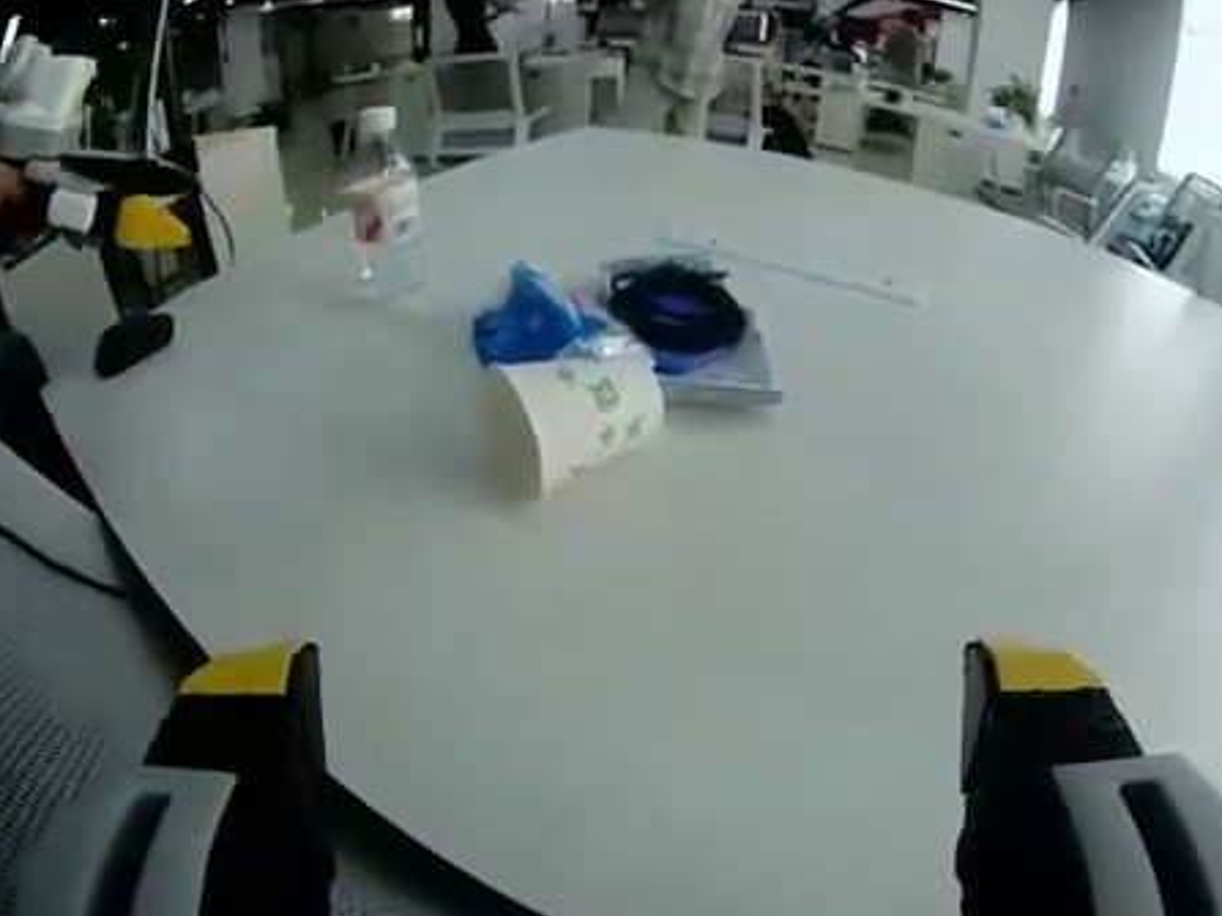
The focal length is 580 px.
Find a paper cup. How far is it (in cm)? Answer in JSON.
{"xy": [564, 414], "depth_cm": 29.0}
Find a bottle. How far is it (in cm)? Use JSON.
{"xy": [375, 187], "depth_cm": 41.6}
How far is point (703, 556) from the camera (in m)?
0.28
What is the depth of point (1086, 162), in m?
1.95
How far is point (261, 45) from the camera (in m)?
4.02
